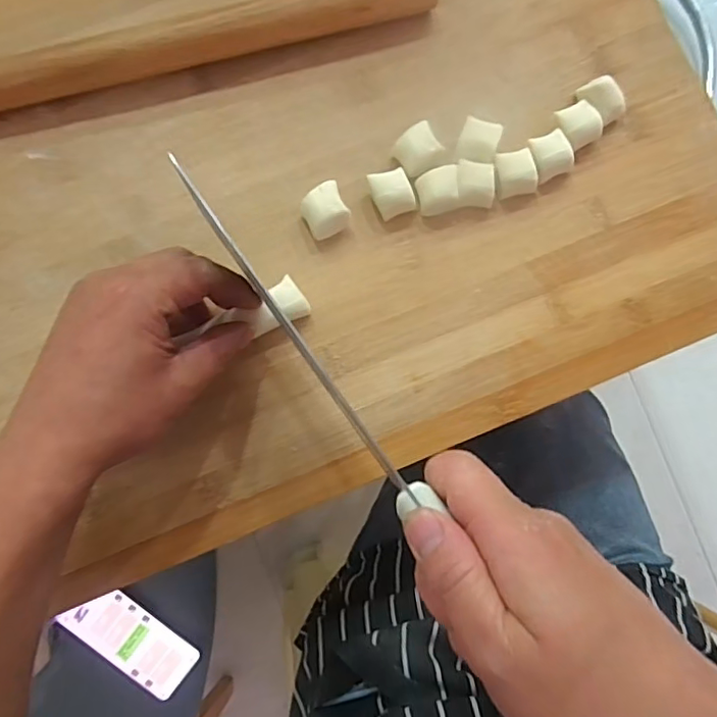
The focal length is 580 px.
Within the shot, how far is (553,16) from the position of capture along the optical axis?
1.252 feet

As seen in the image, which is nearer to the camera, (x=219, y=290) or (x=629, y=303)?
(x=219, y=290)

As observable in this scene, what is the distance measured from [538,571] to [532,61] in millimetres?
321

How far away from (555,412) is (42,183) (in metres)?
0.398

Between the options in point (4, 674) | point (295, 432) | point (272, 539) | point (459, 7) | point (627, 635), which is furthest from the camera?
point (272, 539)

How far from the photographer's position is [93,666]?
2.049 feet

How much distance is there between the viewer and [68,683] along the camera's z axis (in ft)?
2.013

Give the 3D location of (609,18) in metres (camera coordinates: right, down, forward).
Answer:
(0.158, -0.213, 0.381)

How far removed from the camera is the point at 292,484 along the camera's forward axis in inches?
13.36

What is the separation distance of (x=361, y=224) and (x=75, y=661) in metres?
0.588

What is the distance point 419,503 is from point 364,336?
0.146 m

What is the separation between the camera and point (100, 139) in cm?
36.4

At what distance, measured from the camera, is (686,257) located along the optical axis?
364 mm

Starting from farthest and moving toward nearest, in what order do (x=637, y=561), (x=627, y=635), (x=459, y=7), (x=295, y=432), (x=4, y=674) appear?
1. (x=637, y=561)
2. (x=459, y=7)
3. (x=295, y=432)
4. (x=4, y=674)
5. (x=627, y=635)

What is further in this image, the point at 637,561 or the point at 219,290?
the point at 637,561

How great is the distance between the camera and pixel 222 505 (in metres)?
0.336

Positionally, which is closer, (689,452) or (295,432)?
(295,432)

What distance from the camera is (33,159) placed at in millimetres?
362

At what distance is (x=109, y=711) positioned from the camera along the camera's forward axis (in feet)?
2.048

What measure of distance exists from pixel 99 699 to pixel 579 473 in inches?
22.63

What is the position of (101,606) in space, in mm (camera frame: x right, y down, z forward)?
(-282, 273, 614)

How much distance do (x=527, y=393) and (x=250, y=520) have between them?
0.597ft

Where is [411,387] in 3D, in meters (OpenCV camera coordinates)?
(0.032, 0.018, 0.349)
